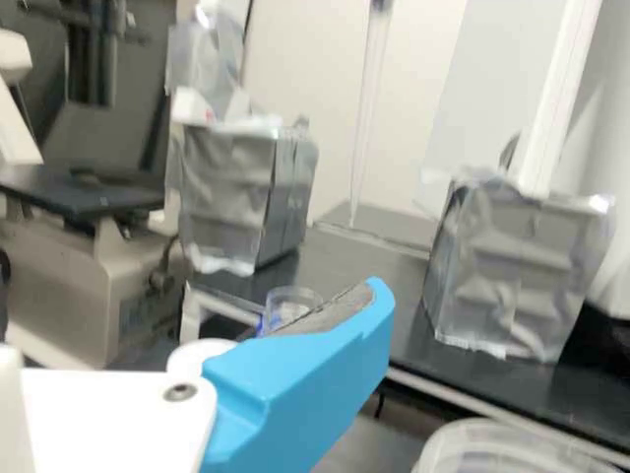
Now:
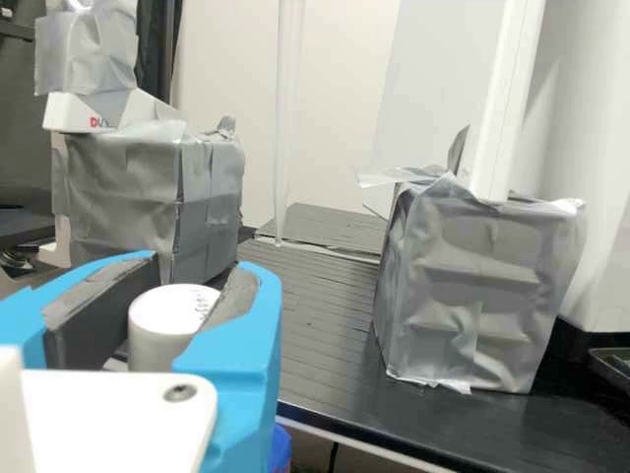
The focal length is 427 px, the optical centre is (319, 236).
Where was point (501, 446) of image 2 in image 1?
[528, 394]
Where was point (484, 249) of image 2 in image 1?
[526, 236]
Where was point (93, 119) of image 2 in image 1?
[207, 111]
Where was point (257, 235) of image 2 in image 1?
[318, 221]
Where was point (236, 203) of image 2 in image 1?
[309, 190]
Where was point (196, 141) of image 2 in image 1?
[286, 136]
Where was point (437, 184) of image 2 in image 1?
[491, 180]
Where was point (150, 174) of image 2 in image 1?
[250, 160]
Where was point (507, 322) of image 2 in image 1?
[542, 299]
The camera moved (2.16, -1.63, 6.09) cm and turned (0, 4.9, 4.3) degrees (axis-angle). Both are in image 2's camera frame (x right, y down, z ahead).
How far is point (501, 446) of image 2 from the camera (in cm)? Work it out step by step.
In image 1: (528, 394)
Lens distortion: small
With the camera's turn undone = (528, 394) rotated by (0, -4.9, -4.3) degrees = (495, 374)
Parallax in y = 374 - 446 = -72 px
Pixels from centre = 374 - 236 = 138 px
Depth = (focal length · move down - pixels from centre · move ahead) / parallax = (427 · (-1.63) - 138 · 6.09) / (-72) = (-696.01 - 840.42) / (-72) = -1536.43 / (-72) = 21.3 cm
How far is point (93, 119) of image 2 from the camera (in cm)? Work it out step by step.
In image 1: (207, 111)
Lens distortion: small
With the camera's turn undone = (207, 111) rotated by (0, -4.9, -4.3) degrees = (158, 118)
Parallax in x = 158 - 93 = 65 px
Pixels from centre = 158 - 319 = -161 px
Depth = (focal length · move right - pixels from centre · move ahead) / parallax = (427 · 2.16 - (-161) · 6.09) / 65 = (922.32 - (-980.49)) / 65 = 1902.81 / 65 = 29.3 cm
